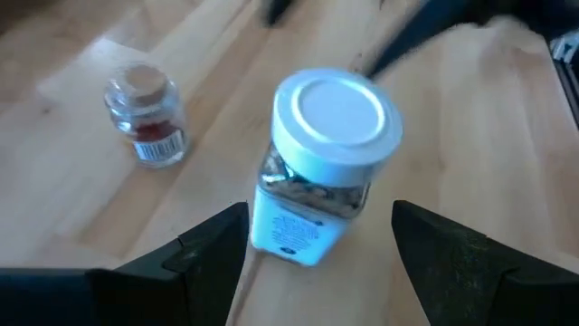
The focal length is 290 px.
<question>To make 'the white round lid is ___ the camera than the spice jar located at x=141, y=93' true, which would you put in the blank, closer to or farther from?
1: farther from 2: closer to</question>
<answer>2</answer>
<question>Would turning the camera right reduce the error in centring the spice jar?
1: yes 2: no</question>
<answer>2</answer>
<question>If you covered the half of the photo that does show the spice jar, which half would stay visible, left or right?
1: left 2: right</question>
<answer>2</answer>
